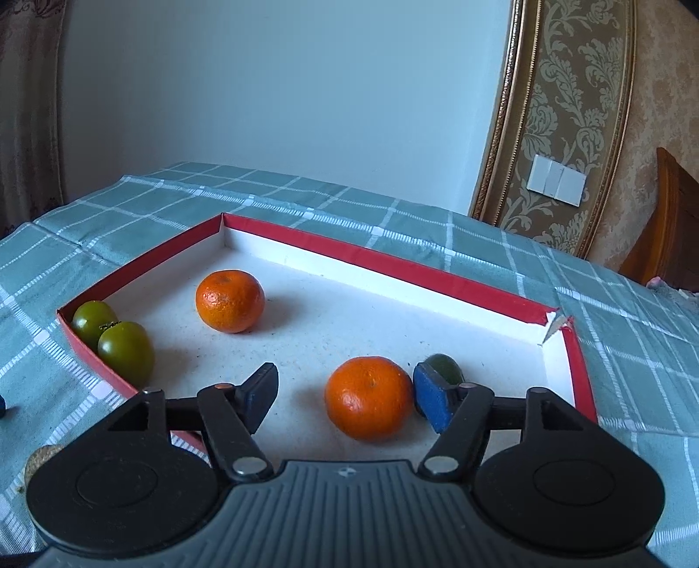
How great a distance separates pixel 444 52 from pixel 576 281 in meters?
0.58

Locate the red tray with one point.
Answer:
(394, 264)

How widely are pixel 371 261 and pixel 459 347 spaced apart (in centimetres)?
9.8

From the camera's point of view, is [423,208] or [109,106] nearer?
[423,208]

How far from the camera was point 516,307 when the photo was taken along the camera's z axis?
0.24 m

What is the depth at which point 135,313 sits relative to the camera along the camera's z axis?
20.4cm

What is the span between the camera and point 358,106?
67.3cm

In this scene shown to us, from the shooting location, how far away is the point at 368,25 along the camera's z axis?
0.56m

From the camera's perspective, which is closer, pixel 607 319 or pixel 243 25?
pixel 607 319

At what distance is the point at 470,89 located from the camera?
627 mm

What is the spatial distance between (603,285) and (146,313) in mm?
580

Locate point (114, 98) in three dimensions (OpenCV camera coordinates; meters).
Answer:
(-0.662, -0.548, 0.632)

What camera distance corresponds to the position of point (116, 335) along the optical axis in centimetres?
14.5

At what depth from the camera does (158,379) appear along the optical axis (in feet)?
0.54

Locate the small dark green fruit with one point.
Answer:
(445, 367)

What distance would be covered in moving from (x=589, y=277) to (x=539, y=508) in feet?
1.68

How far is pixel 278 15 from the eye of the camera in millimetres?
550

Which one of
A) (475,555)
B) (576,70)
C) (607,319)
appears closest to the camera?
(475,555)

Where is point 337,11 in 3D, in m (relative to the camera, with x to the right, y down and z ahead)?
(-0.020, -0.638, 0.541)
